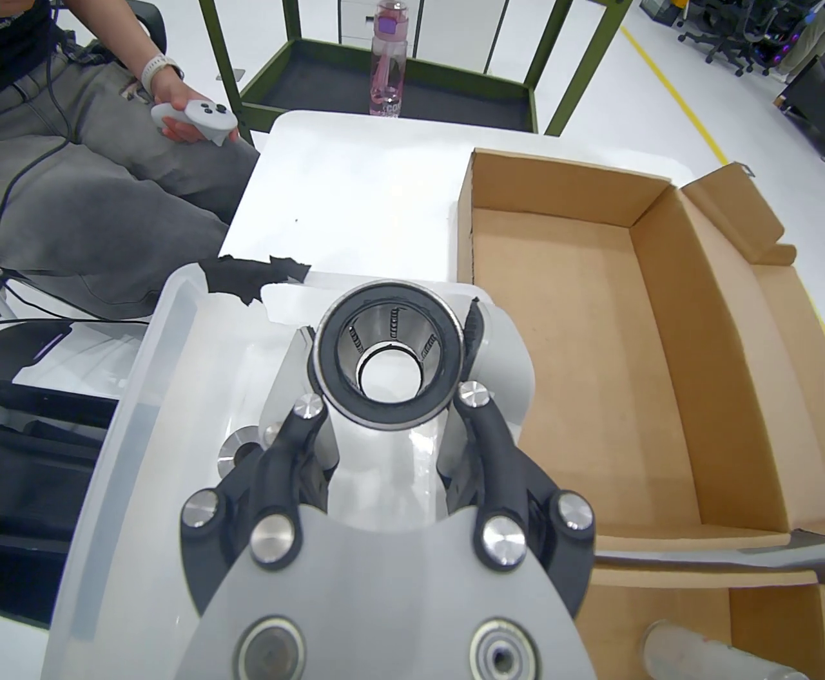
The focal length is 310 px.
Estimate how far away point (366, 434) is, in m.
0.243
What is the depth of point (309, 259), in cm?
31.3
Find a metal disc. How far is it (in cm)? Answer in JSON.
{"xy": [232, 448], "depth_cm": 18.7}
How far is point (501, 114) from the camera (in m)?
0.752
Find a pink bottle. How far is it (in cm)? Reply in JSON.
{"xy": [385, 59], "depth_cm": 61.4}
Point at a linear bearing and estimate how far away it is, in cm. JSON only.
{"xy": [387, 361], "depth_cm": 26.8}
